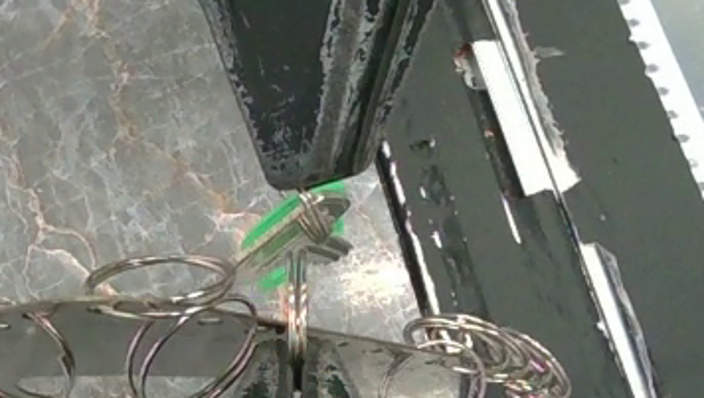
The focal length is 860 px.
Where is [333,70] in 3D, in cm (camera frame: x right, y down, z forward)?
(-0.3, -1.6, 10.9)

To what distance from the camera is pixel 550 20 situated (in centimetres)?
36.2

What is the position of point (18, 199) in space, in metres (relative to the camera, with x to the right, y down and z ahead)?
(-0.129, 0.000, 0.325)

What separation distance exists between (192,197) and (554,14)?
0.167 metres

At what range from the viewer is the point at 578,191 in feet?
1.095

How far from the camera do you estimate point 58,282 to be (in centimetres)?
31.3

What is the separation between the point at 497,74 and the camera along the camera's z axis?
353 millimetres

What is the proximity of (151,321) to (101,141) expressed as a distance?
0.083 metres

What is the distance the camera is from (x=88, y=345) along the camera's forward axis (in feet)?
0.984

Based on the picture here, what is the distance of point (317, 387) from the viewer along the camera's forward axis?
0.121 metres

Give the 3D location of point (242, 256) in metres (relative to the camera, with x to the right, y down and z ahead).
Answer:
(-0.040, 0.021, 0.306)

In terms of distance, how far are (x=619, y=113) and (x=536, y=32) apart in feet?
0.157

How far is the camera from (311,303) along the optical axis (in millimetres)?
315

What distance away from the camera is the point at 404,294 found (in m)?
0.319

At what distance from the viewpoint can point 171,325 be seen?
0.293 metres

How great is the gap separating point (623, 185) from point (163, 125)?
0.595 feet

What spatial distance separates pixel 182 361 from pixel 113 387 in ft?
0.098

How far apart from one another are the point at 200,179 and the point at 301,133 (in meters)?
0.221
